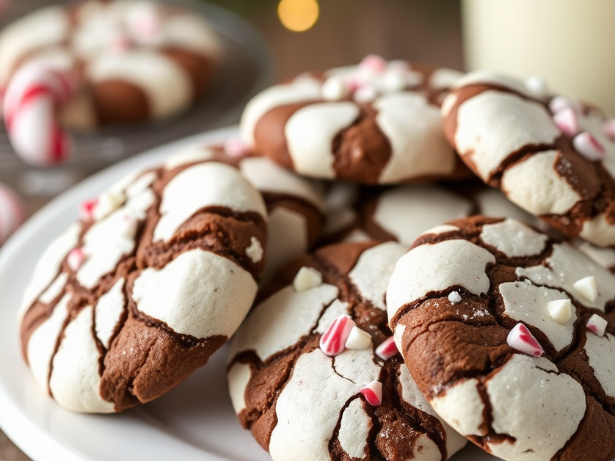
Need depth of the candy cane at (x=37, y=114) from the camera.
A) 23.1cm
B) 42.9cm
C) 12.4cm
Answer:
B
Could you estimate how far the chocolate crinkle cookie at (x=522, y=343) is from the camera?
A) 5.7cm
B) 57.9cm
C) 26.7cm
D) 12.3cm
Answer:
C
